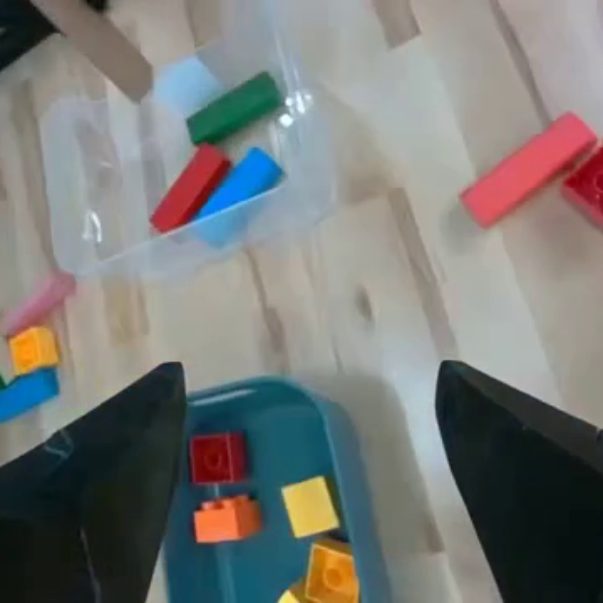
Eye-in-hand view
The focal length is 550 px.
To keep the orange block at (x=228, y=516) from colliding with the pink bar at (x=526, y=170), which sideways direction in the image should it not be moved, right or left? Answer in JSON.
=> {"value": "right"}
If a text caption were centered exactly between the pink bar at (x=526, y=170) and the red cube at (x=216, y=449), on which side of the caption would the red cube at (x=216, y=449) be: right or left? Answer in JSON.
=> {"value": "left"}
